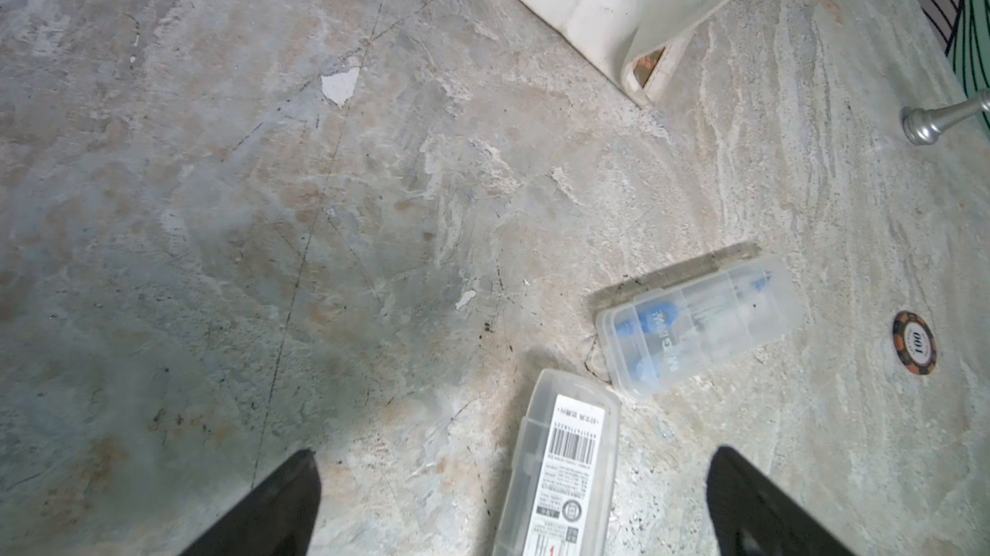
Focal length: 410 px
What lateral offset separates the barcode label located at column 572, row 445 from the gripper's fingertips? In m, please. Something like 0.025 metres to the right.
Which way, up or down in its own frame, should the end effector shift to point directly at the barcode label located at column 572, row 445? Go down.
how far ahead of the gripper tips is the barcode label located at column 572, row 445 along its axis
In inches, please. 2.2 inches or so.
